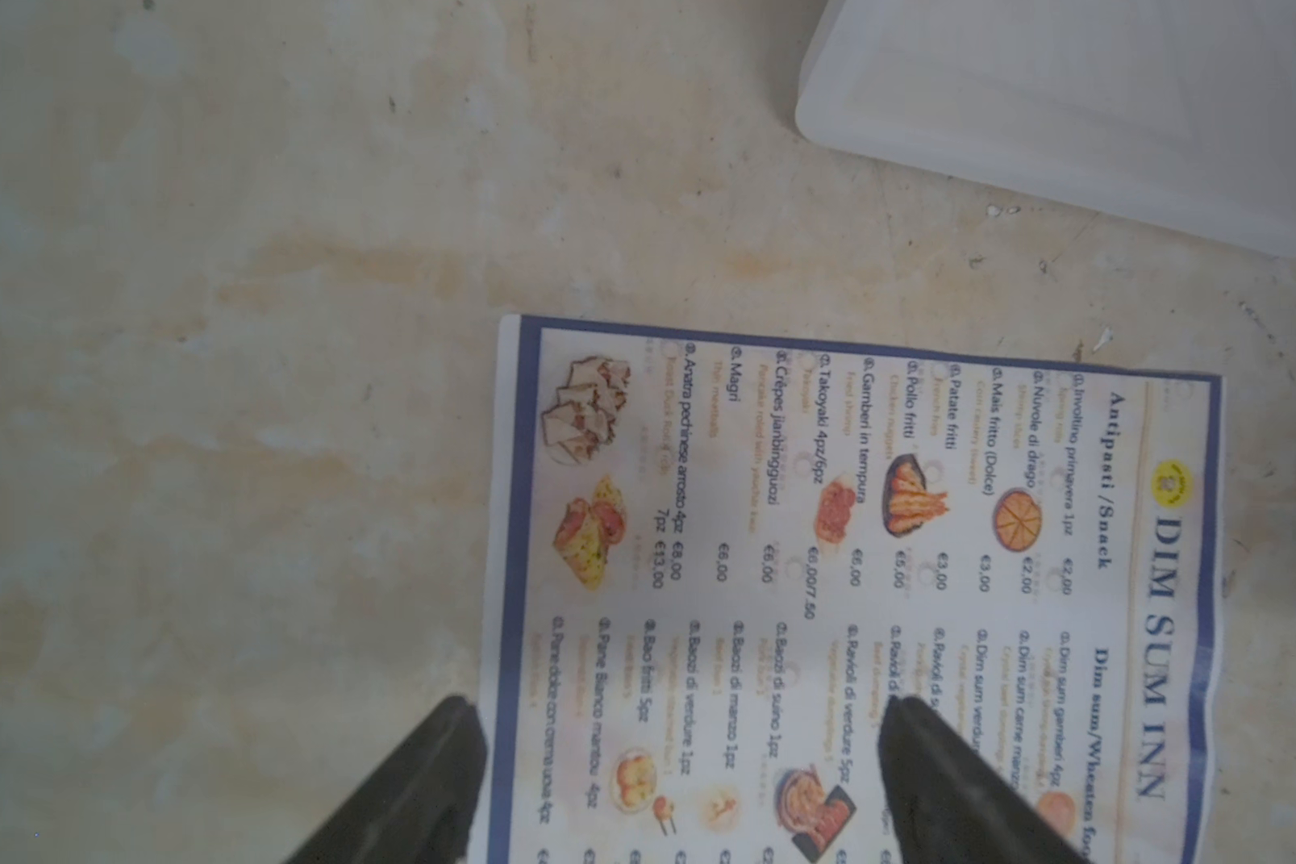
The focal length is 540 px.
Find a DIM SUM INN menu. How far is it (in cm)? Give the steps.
Pixel: (794, 529)
Opposite edges: (486, 588), (1216, 629)
Apparent size = sqrt((1216 - 486)^2 + (629 - 588)^2) = 731 px
Real size: about 20.6 cm
Depth = focal length * real size / apparent size = 540 * 20.6 / 731 = 15.2 cm
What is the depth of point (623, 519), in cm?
13.8
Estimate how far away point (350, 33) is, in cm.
13.2
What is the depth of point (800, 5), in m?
0.14
